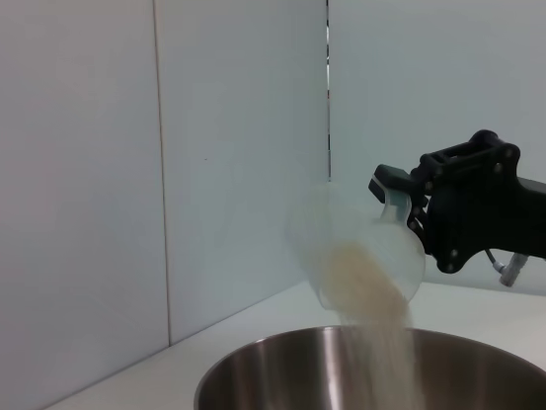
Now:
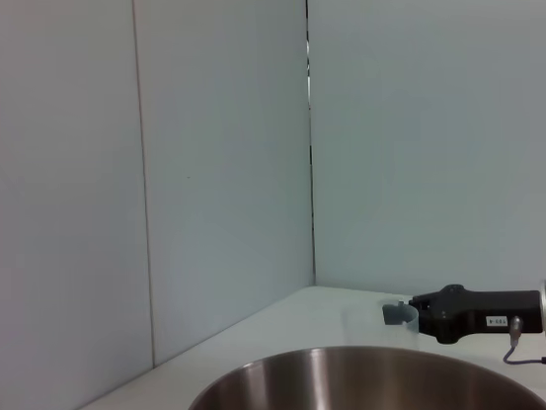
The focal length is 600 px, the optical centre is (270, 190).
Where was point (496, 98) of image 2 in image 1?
[517, 85]
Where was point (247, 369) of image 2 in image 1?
[260, 344]
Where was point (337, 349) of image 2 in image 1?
[349, 327]
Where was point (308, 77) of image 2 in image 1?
[327, 65]
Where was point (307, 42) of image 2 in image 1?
[327, 28]
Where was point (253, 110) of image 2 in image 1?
[271, 94]
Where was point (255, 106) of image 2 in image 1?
[273, 90]
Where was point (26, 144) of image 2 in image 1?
[47, 121]
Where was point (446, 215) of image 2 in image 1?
hidden
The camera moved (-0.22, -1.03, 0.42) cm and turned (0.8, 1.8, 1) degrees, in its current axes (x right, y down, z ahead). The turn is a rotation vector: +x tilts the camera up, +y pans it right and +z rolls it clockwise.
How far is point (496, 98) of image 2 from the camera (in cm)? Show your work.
In image 1: (517, 85)
Lens distortion: small
Without the rotation = (517, 85) rotated by (-0.8, -1.8, -1) degrees = (493, 91)
Disparity in y = 91 - 98 = -7 px, too small to triangulate
Depth by eye ≈ 83.4 cm
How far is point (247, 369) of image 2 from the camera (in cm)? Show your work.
In image 1: (260, 344)
Lens distortion: small
Without the rotation = (260, 344) rotated by (-0.8, -1.8, -1) degrees = (244, 353)
Disparity in y = 353 - 369 = -16 px
Pixels from centre = 353 - 190 = 163 px
Depth = (focal length * move down - pixels from centre * move ahead) / disparity = (600 * (-1.03) - 163 * 0.42) / (-16) = (-618 - 68.46) / (-16) = -686.46 / (-16) = 42.9 cm
